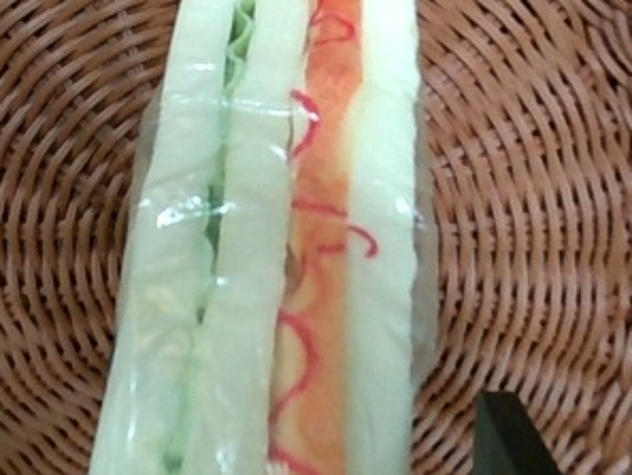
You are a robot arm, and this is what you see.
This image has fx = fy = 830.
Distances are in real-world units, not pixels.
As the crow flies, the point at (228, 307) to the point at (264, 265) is 10 millimeters.
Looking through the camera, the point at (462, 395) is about 244 millimeters away.
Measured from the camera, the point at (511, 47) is 212 millimeters away.
